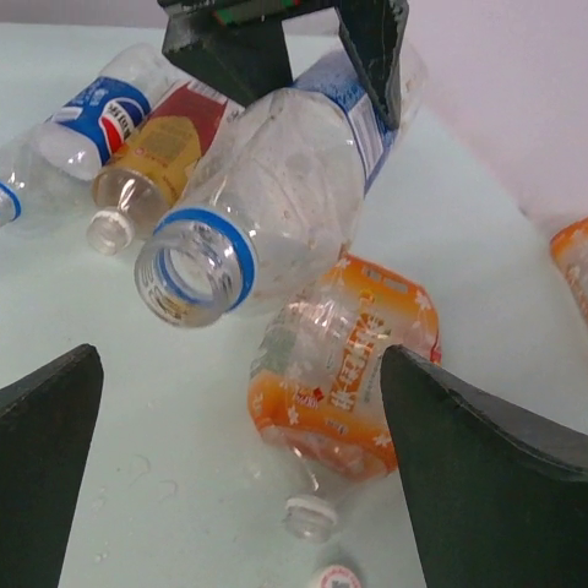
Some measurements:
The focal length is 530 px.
Query: To narrow the gap between the blue label near (104, 113) and the bottle near (364, 311) by nudging only the bottle near (364, 311), which side of the bottle near (364, 311) do you touch, left or right, in the camera's view?
Result: right
Query: If a reach ended at the white cap near (112, 229) instead of the bottle near (364, 311), which way must the arm go to fix it, right or left?
Result: right
Query: Using top-left origin pixel coordinates, which of the bottle near (364, 311) or the blue label near (104, 113) has the maximum vertical coordinate?
Result: the bottle
